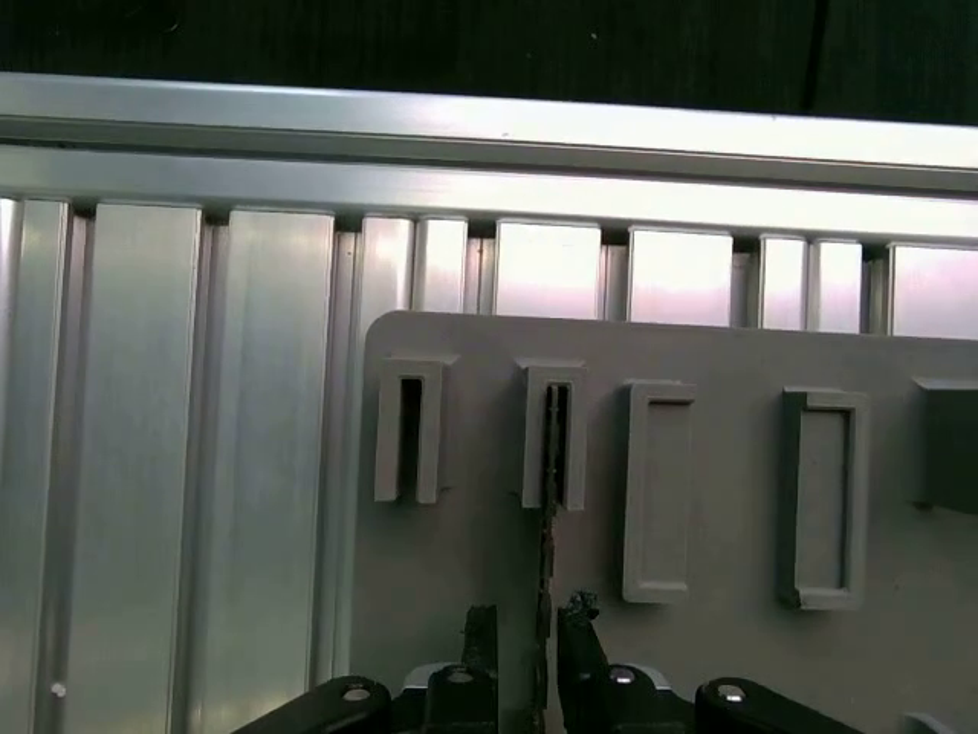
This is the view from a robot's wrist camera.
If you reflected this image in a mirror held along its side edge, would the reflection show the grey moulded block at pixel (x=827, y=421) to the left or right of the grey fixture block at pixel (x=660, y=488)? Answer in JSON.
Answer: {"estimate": "left"}
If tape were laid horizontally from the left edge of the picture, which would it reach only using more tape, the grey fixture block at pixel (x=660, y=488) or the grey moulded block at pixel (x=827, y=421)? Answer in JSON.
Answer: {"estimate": "the grey moulded block"}
